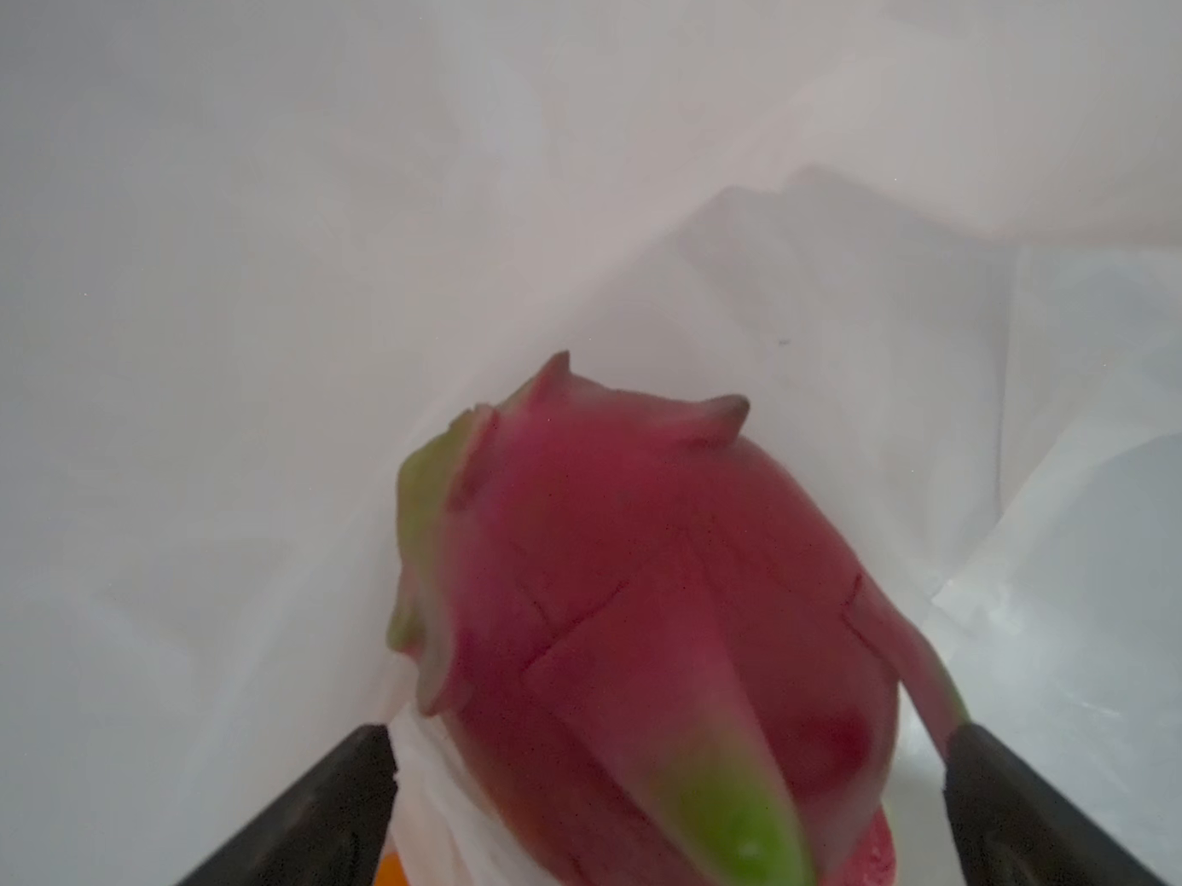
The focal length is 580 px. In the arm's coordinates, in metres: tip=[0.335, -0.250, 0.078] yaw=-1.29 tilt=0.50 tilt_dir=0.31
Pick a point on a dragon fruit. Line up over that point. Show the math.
Dragon fruit: pixel (720, 845)
Where the gripper would land: (665, 767)
Gap right in the image ≈ 0.007 m
Gap up in the image ≈ 0.000 m
Image right, in the arm's axes = (cos(yaw), sin(yaw)) = (cos(-1.29), sin(-1.29)) = (0.277, -0.961)
Image up, in the arm's axes = (-sin(yaw), cos(yaw)) = (0.961, 0.277)
Move = gap right · image right + gap up · image up = 0.007 · (0.277, -0.961) + 0.000 · (0.961, 0.277) = (0.002, -0.007) m
Target = tip + move = (0.335, -0.250) + (0.002, -0.007) = (0.337, -0.257) m
Length of the move = √(0.002² + (-0.007)²) = 0.007 m
Lined up before moving (within 0.02 m)? 0.007 < 0.02, so yes
